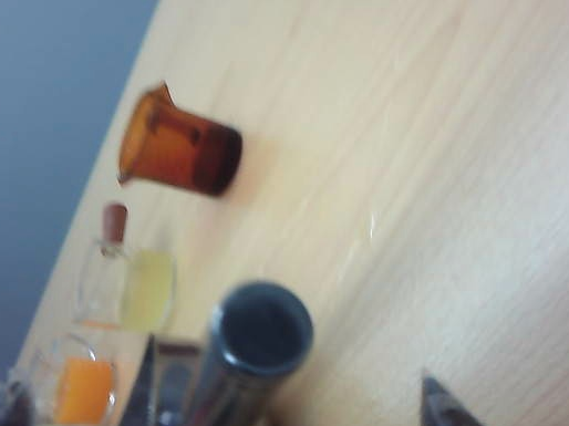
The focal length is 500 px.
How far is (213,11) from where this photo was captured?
0.446 meters

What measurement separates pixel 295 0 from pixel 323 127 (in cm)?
11.2

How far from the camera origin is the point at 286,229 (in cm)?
24.4

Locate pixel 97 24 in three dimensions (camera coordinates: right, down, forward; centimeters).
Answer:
(-25.5, -25.8, 67.6)

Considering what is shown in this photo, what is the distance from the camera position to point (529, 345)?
5.11 inches

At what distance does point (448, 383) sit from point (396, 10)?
0.151 metres

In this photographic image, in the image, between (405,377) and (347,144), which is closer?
(405,377)

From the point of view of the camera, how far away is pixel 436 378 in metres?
0.151

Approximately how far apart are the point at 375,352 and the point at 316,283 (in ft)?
0.150

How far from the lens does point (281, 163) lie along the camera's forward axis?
0.871 feet

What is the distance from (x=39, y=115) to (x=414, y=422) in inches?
28.65

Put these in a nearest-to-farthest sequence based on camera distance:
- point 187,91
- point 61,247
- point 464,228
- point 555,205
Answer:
1. point 555,205
2. point 464,228
3. point 187,91
4. point 61,247

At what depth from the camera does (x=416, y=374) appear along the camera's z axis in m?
0.157

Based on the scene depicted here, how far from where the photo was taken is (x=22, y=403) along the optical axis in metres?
0.092

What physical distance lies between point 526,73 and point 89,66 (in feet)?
2.215

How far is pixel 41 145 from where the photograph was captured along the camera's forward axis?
29.69 inches

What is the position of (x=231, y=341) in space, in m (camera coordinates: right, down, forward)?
(-0.009, 0.022, 0.088)

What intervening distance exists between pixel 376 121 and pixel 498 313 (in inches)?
3.74

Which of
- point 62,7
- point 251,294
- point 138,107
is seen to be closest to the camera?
point 251,294

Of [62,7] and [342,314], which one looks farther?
[62,7]

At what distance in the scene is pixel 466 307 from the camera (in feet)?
0.486

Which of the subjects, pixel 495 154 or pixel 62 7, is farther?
pixel 62 7

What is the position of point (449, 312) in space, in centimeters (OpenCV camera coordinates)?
(4.9, 2.9, 15.3)
